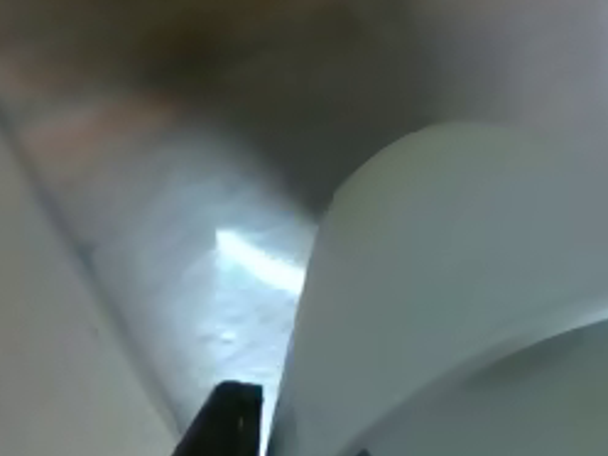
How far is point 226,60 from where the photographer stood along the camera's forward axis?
0.173 meters

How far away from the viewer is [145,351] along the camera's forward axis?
0.185 m

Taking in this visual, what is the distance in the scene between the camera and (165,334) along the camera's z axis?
18.5cm

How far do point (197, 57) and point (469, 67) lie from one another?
2.47 inches

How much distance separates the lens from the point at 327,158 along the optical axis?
0.597ft

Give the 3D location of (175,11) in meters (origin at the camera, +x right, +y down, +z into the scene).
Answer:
(-0.028, -0.047, 0.169)

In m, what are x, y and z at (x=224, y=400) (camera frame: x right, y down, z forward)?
(-0.009, 0.019, 0.089)

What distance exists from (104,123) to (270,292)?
5.4 centimetres

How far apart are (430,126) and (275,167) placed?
3.7 cm

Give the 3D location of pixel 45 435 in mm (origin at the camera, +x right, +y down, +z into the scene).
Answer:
(-60, 47, 185)

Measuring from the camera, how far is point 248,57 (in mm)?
174

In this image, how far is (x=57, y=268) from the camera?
177mm

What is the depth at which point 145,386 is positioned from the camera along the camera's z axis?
0.613 feet

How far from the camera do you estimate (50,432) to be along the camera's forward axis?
0.608ft

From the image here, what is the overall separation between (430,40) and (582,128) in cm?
4.4

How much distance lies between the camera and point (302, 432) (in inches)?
3.20

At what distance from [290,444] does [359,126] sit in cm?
11.3

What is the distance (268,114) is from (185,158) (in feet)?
0.069
